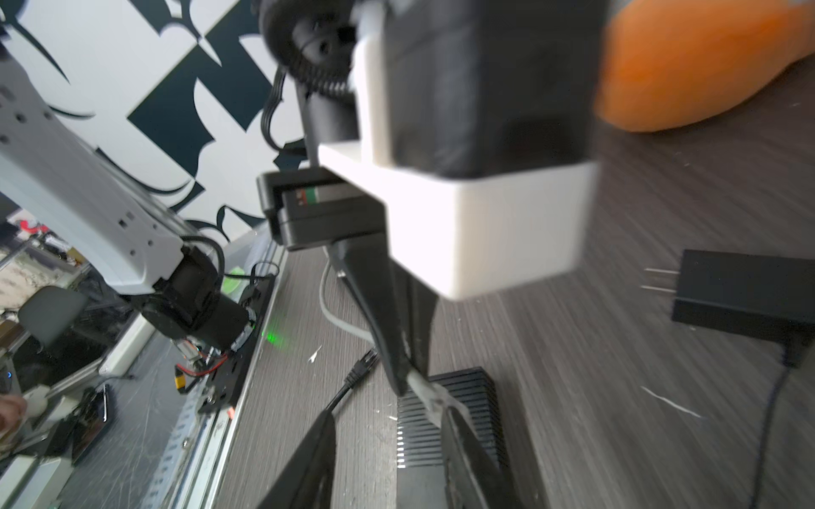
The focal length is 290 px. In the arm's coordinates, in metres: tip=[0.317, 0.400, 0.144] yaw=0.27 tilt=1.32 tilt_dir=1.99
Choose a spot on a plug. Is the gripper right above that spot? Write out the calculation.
Plug: pixel (434, 397)
Spot straight below the gripper: (491, 489)
Error right in the image ≈ 0.008 m (measured in the arm's xy plane; from this camera angle, the point appears left of the landing spot)
Error up in the image ≈ 0.014 m
Image right, in the arm's axes = (cos(yaw), sin(yaw)) = (cos(0.27), sin(0.27)) = (0.964, 0.267)
Image up, in the arm's axes = (-sin(yaw), cos(yaw)) = (-0.267, 0.964)
Move = error right * image right + error up * image up = 0.008 * (0.964, 0.267) + 0.014 * (-0.267, 0.964) = (0.004, 0.016) m
New position = tip + move = (0.317, 0.400) + (0.004, 0.016) = (0.321, 0.416) m
Length of the move = sqrt(0.004^2 + 0.016^2) = 0.016 m
Lined up (within 0.02 m)? 0.016 < 0.02, so yes
